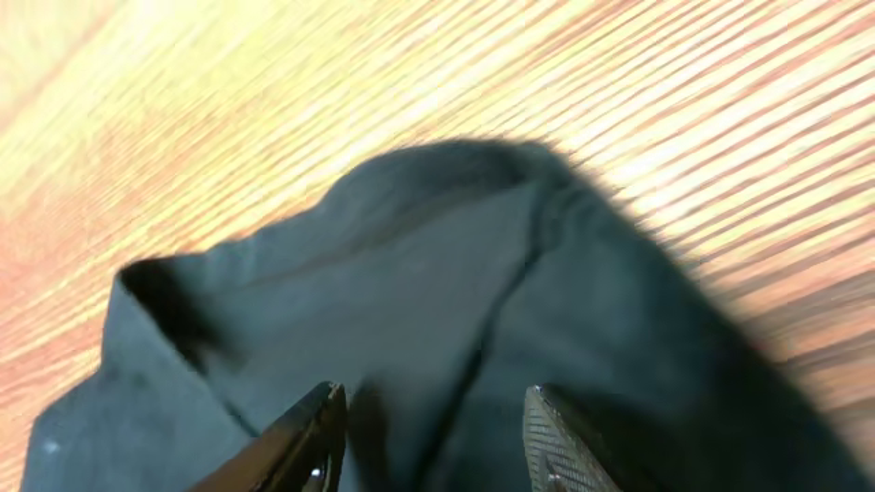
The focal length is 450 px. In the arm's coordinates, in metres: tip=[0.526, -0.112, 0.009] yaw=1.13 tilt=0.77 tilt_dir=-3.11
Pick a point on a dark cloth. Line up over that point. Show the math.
Dark cloth: pixel (462, 284)
Spot straight below the gripper: (458, 400)
Offset right in the image ≈ 0.001 m
Offset up in the image ≈ 0.028 m
Image right, in the arm's axes = (cos(yaw), sin(yaw)) = (cos(1.13), sin(1.13)) = (0.427, 0.904)
Image up, in the arm's axes = (-sin(yaw), cos(yaw)) = (-0.904, 0.427)
Move = offset right × image right + offset up × image up = 0.001 × (0.427, 0.904) + 0.028 × (-0.904, 0.427) = (-0.025, 0.013) m
New position = tip + move = (0.526, -0.112) + (-0.025, 0.013) = (0.501, -0.099) m
Distance to move = √((-0.025)² + 0.013²) = 0.028 m
Lined up before the move (within 0.02 m)? 0.028 ≥ 0.02, so no
